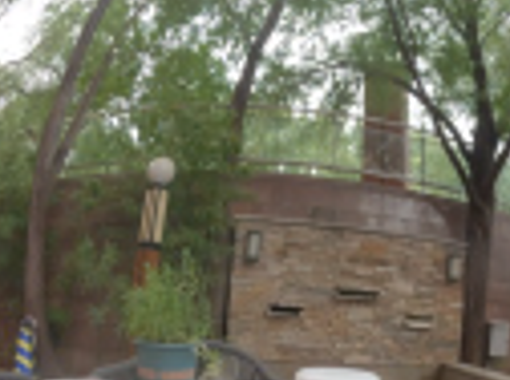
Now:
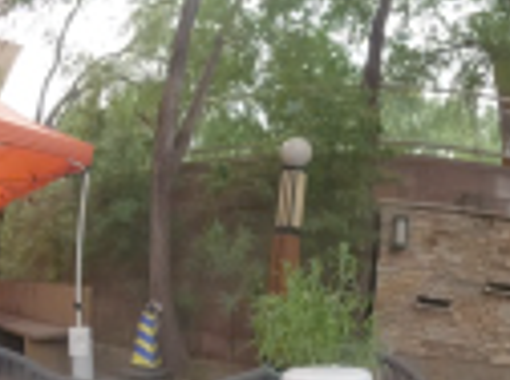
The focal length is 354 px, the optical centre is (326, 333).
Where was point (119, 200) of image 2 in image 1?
[1, 215]
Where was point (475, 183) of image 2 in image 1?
[328, 198]
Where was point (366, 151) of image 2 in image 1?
[224, 170]
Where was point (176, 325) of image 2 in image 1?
[49, 341]
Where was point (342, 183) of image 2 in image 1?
[200, 200]
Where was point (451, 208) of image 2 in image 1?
[302, 221]
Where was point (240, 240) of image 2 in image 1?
[107, 256]
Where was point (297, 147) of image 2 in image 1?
[162, 166]
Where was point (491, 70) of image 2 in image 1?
[362, 90]
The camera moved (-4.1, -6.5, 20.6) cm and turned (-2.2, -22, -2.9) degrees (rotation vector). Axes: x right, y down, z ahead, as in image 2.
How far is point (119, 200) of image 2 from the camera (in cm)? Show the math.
Same point in image 1: (1, 215)
Lens distortion: too large to triangulate
Depth ≈ 266.4 cm
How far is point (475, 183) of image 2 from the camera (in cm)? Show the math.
Same point in image 1: (328, 198)
Lens distortion: too large to triangulate
Depth ≈ 262.4 cm
